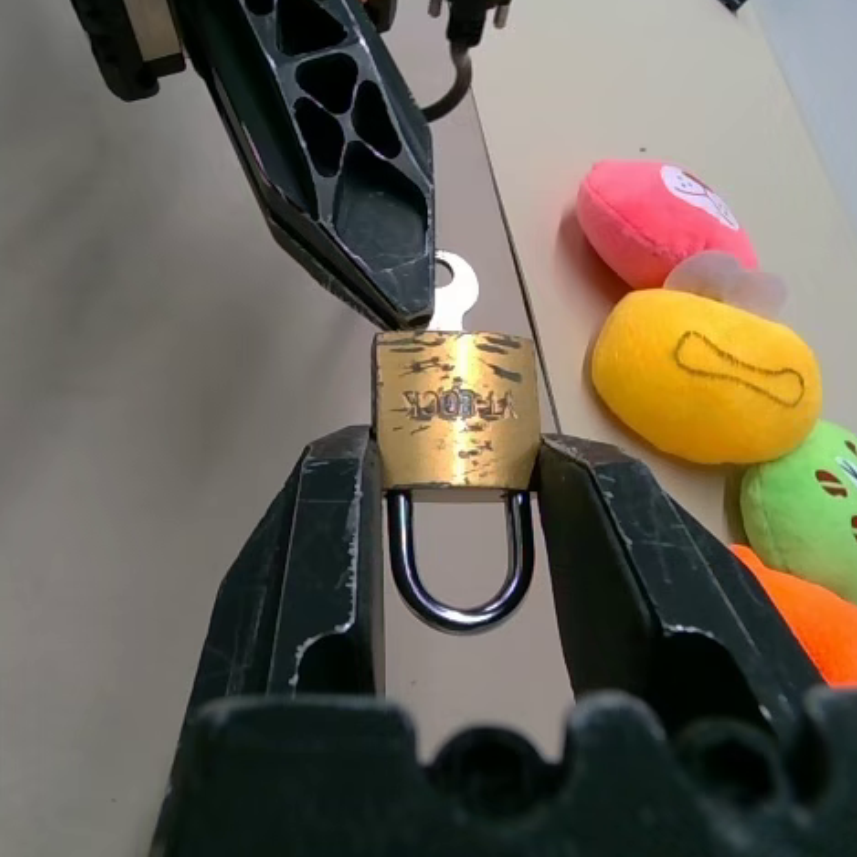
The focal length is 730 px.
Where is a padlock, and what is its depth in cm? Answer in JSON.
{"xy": [455, 395], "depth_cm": 11.2}
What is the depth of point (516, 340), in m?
0.12
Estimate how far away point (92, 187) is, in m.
0.22
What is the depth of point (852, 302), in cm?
53.1
